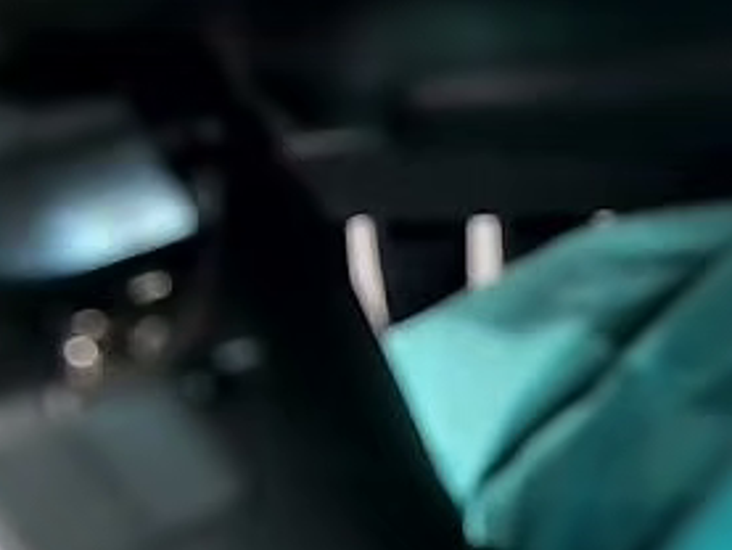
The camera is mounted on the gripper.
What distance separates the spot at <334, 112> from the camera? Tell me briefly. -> About 6.6 cm.
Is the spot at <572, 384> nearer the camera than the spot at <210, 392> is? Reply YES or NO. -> NO
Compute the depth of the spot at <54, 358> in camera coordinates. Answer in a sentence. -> It's roughly 5.8 cm from the lens.
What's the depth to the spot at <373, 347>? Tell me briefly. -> About 6.4 cm.
